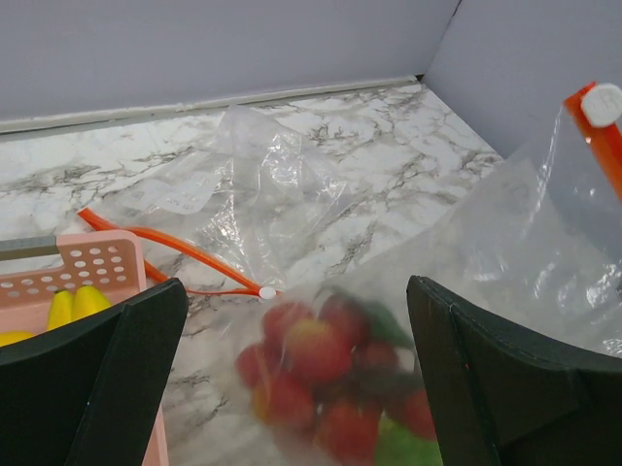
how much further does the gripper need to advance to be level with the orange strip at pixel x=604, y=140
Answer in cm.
4.6
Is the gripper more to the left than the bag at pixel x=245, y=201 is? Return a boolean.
false
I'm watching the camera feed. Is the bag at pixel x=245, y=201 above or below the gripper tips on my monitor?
above
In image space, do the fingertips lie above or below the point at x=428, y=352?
above
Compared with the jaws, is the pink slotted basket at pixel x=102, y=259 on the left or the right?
left
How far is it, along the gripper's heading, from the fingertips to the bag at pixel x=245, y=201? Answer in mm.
280
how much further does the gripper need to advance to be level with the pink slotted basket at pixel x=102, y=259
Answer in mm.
128
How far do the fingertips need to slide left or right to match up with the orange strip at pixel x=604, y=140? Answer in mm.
right: 125
